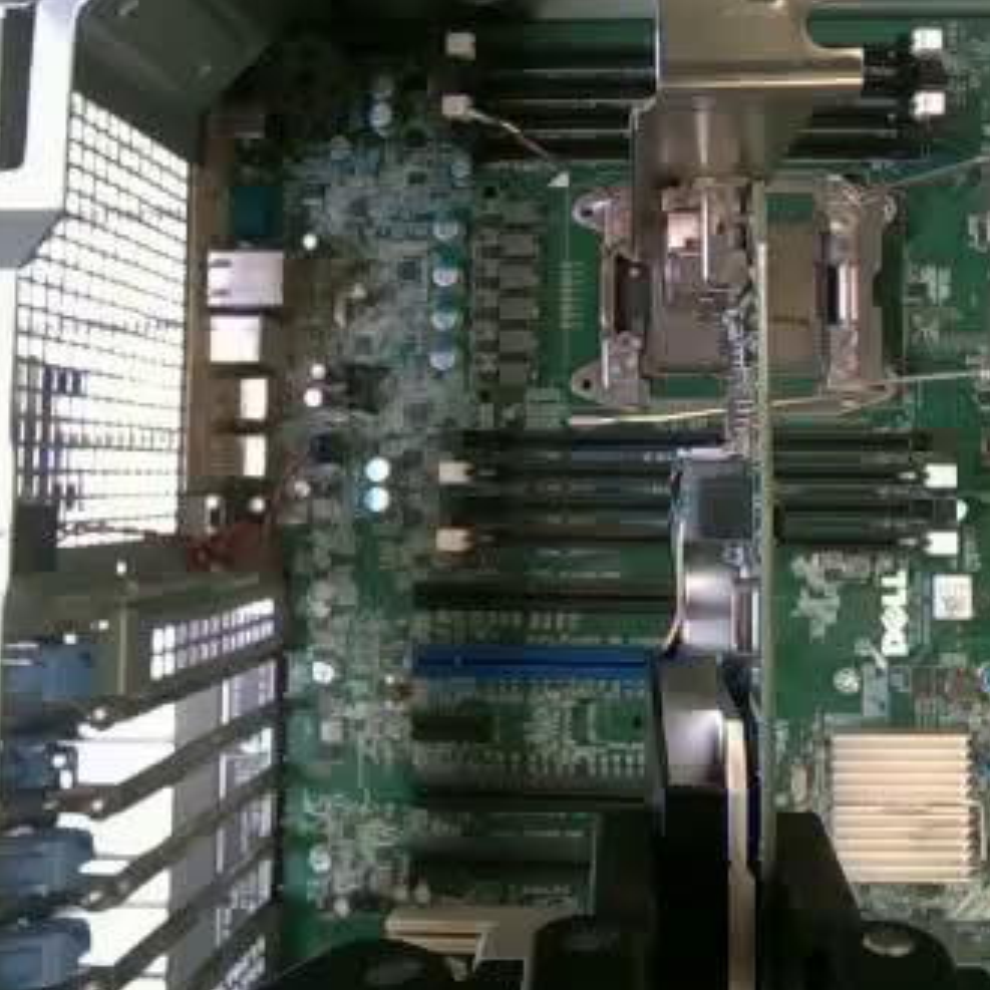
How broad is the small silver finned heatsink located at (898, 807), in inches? 1.7
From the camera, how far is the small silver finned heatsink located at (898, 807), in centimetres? 35.6
